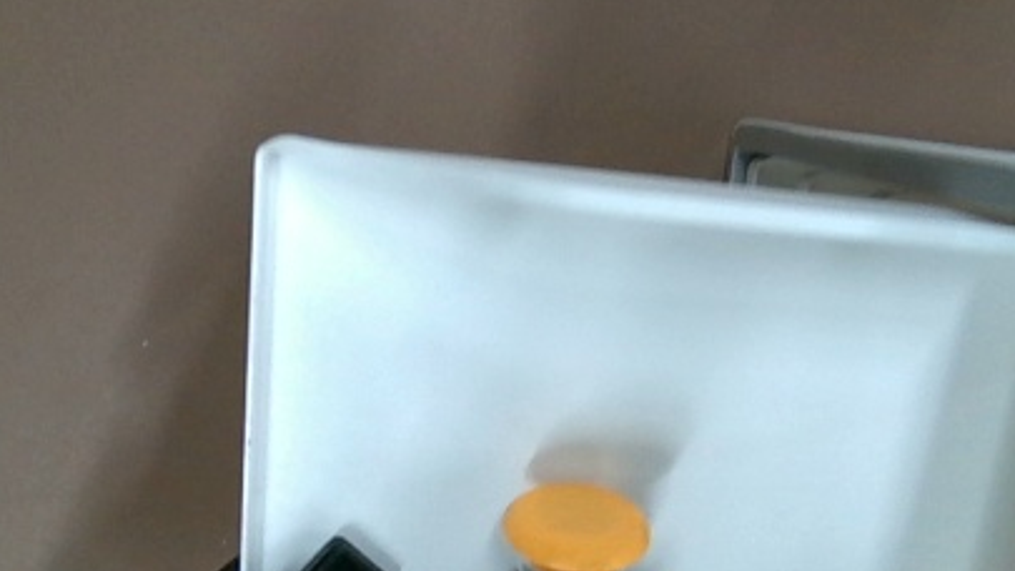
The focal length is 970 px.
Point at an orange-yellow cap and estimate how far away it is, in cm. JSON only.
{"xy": [577, 529], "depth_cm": 23.5}
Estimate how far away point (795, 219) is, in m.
0.221
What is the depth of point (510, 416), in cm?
23.8
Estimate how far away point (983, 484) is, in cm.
24.6
